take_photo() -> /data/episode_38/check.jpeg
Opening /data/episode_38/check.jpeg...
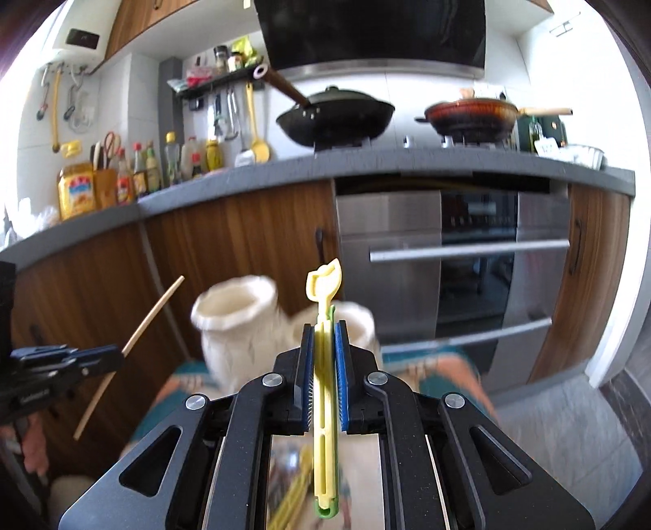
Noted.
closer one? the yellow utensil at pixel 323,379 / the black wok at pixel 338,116 The yellow utensil.
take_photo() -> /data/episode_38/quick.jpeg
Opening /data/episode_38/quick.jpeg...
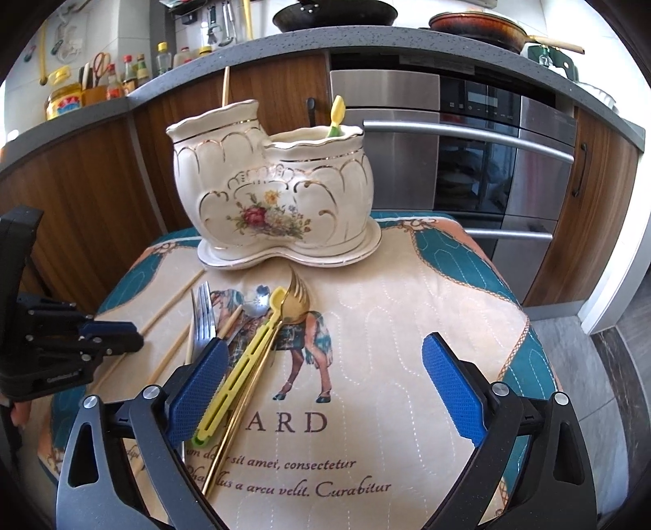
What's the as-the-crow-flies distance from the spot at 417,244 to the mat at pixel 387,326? Roughly 108 mm.
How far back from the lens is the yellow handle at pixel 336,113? Roughly 189 mm.
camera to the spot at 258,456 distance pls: Roughly 104 mm.
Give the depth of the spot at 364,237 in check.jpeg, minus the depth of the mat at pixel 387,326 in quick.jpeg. 289 mm.
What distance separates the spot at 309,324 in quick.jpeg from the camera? Roughly 178 mm.
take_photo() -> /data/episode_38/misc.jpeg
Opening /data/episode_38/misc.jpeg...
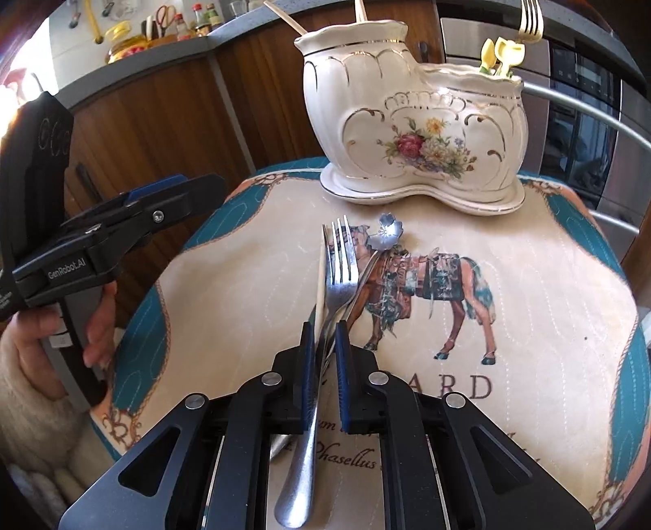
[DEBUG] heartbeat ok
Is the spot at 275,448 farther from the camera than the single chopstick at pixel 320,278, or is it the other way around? The single chopstick at pixel 320,278.
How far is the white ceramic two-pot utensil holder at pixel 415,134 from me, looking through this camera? Roughly 140 mm.
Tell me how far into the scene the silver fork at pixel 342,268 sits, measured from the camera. Roughly 165 mm.
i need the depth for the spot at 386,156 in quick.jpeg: Roughly 427 mm.
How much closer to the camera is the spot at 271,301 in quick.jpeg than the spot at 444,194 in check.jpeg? 225 mm.
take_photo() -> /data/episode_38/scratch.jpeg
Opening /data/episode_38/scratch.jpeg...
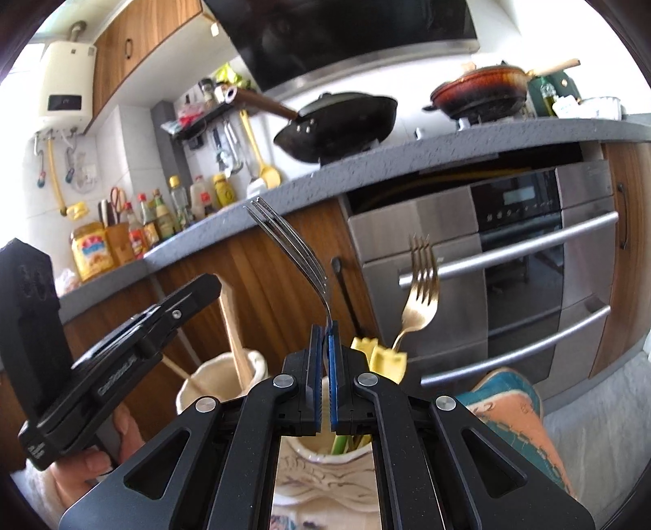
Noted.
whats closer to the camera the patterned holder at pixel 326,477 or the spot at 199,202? The patterned holder at pixel 326,477.
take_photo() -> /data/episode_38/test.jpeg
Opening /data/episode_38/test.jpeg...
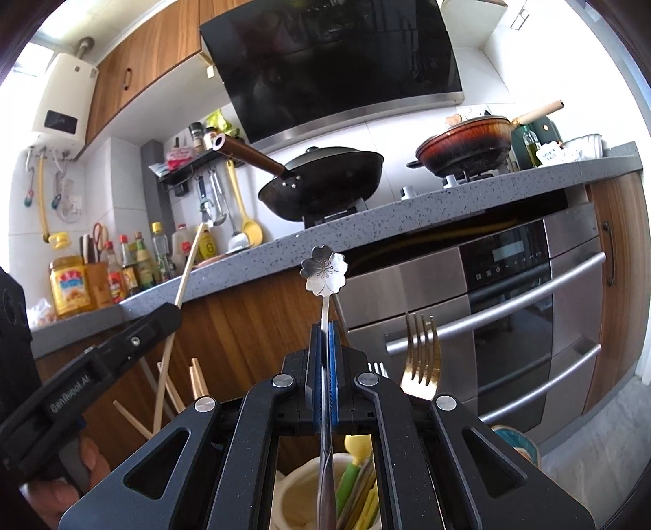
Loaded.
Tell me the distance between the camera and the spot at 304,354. Roughly 101 mm.
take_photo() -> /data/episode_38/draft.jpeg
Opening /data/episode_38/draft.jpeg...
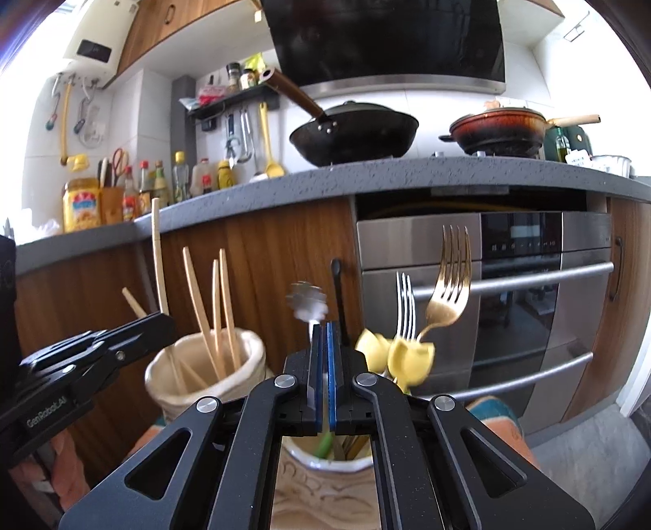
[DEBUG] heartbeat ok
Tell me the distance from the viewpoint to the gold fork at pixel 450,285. Roughly 136 mm.
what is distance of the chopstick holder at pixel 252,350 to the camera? Roughly 141 mm.
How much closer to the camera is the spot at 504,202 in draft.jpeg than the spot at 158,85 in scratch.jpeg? 292 mm.
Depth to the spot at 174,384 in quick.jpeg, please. Roughly 70 mm.
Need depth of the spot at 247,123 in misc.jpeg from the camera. Roughly 495 mm.
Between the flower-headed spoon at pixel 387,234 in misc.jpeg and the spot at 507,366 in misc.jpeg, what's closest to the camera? The spot at 507,366 in misc.jpeg.
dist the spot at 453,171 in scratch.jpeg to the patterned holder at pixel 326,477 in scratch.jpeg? Roughly 482 mm.
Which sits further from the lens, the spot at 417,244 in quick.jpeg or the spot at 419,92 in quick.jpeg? The spot at 419,92 in quick.jpeg.
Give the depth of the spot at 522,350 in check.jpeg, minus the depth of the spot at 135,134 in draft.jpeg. -141 mm.
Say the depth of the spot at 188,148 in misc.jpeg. Roughly 406 mm.
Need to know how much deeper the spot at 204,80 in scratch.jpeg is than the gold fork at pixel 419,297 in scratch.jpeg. Roughly 569 mm.
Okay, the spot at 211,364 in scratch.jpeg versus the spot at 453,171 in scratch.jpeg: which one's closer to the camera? The spot at 211,364 in scratch.jpeg.
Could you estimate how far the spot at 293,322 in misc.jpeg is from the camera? Roughly 147 mm.
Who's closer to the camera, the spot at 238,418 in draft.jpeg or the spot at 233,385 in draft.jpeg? The spot at 238,418 in draft.jpeg.
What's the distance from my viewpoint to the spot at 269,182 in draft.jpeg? Roughly 341 mm.
